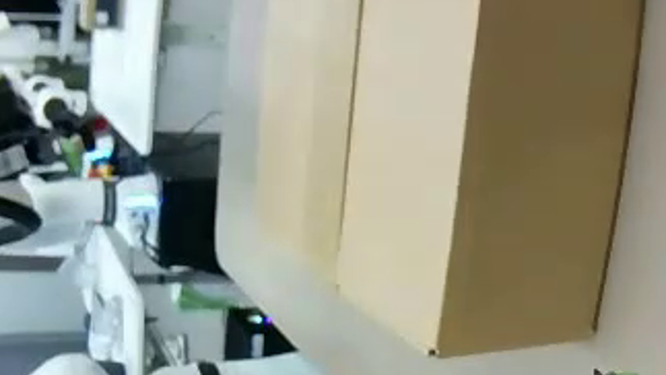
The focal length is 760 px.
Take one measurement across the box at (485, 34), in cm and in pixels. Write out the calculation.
True span ~ 14.5 cm
Endpoints: (361, 23), (638, 48)
Span in the image = sqrt((638 - 361)**2 + (48 - 23)**2) = 278 px
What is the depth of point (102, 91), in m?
2.177
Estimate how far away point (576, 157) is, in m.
0.352
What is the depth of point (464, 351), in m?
0.346
